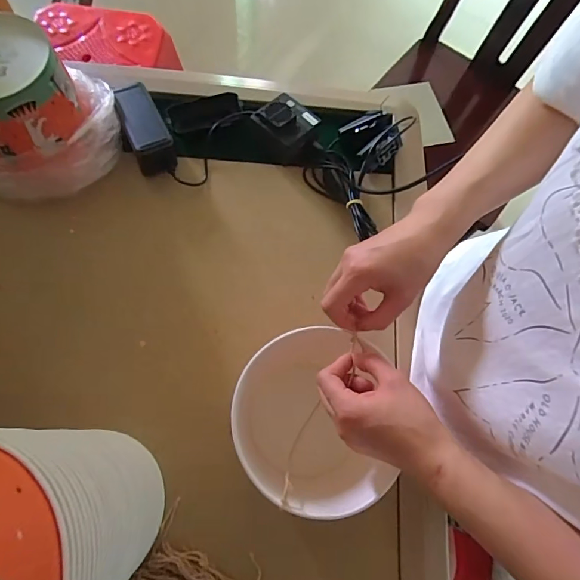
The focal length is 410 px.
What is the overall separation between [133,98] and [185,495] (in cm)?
52.5

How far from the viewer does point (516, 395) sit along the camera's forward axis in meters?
0.30

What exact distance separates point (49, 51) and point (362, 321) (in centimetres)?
46.2

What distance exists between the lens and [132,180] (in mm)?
573

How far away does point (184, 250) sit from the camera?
568mm

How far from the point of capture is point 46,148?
0.50 meters

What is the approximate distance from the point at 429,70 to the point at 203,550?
120.6 cm

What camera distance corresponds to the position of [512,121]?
361 mm

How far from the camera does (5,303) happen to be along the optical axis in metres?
0.51

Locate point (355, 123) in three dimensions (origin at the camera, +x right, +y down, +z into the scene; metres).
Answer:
(0.095, -0.243, 0.618)

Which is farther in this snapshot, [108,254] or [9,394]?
[108,254]

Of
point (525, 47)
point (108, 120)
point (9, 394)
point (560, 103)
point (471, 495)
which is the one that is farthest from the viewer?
point (525, 47)

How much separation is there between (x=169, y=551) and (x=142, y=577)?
1.42 inches

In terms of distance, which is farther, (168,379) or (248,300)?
(248,300)

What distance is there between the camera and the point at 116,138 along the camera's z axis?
564 mm

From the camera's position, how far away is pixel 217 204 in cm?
58.7

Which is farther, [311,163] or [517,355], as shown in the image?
[311,163]

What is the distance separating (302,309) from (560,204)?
1.096ft

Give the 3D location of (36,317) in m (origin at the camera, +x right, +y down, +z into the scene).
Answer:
(-0.323, 0.035, 0.505)

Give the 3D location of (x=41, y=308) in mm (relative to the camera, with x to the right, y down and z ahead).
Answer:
(-320, 23, 511)

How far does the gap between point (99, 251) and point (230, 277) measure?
0.18m

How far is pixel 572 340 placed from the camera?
0.26 m

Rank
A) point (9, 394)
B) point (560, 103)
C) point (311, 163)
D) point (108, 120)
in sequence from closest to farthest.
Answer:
1. point (560, 103)
2. point (9, 394)
3. point (108, 120)
4. point (311, 163)
